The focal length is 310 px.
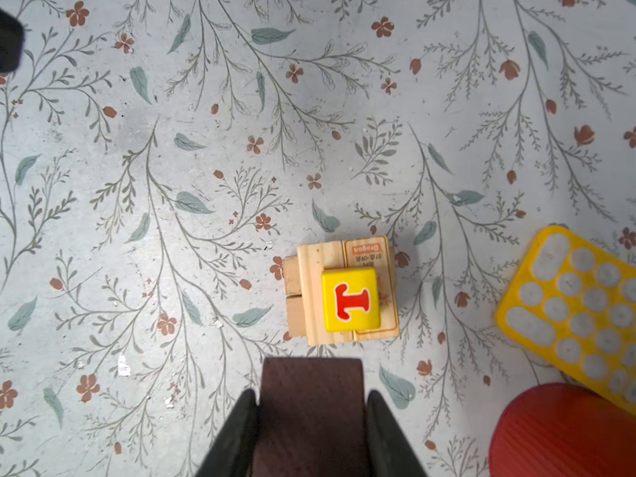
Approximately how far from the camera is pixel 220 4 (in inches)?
9.78

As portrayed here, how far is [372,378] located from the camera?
240 mm

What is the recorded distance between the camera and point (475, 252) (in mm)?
243

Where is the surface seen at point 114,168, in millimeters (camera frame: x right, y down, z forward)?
(-162, -52, 244)

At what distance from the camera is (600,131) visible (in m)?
0.245

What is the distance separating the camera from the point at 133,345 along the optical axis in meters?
0.240

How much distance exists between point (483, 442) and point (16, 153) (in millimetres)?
419

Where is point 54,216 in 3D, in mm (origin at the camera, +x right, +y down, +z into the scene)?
(-209, -17, 242)

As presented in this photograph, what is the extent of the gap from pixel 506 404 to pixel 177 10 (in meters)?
0.388

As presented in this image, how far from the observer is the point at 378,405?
8.6cm

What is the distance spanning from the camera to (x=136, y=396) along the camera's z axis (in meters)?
0.238

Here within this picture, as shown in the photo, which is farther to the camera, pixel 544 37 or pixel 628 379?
pixel 544 37

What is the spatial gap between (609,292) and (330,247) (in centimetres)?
20.6

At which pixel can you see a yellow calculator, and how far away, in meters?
[611, 330], 0.226 meters

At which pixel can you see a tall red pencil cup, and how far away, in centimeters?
(606,455), 17.1 centimeters

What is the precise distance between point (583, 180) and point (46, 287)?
426mm

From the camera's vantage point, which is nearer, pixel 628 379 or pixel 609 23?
pixel 628 379

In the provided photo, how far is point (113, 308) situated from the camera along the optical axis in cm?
24.0
